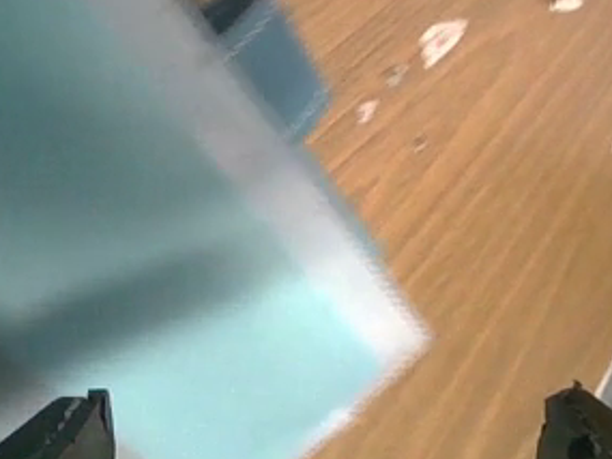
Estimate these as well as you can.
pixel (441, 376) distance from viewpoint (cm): 20.9
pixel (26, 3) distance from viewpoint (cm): 9.0
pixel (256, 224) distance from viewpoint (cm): 11.5
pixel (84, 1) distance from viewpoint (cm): 9.3
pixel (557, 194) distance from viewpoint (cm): 24.7
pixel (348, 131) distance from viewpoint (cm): 17.4
